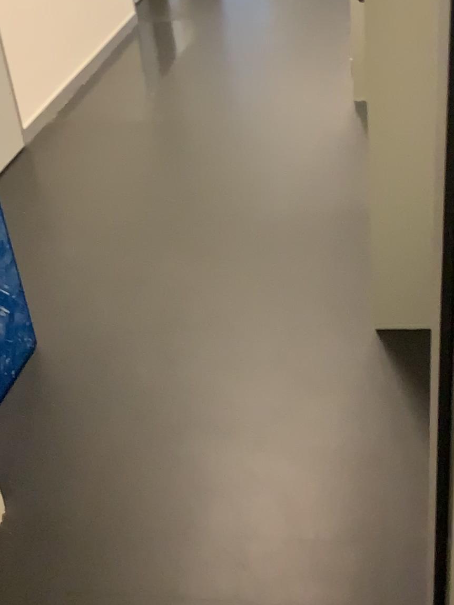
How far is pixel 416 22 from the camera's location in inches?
78.9

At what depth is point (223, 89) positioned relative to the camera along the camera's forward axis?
4.52m

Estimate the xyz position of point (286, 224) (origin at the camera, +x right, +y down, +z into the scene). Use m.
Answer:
(0.22, -0.29, 3.12)

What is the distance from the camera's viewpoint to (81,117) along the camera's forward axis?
441cm

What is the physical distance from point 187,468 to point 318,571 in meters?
0.44

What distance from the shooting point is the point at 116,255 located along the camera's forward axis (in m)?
3.04

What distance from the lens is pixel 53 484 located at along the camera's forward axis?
2069 mm

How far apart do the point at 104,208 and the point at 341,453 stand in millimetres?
1708

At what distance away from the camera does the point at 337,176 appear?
11.3ft

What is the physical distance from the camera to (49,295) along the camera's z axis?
285cm

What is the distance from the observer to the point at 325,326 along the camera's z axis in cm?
255

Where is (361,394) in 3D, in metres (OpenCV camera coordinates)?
(0.36, 0.24, 2.26)

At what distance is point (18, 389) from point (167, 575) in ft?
2.79

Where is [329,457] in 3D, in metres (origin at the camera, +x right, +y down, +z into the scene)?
(0.25, 0.37, 2.06)

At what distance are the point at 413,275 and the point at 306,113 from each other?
1.88 m

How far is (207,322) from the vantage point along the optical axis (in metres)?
2.62
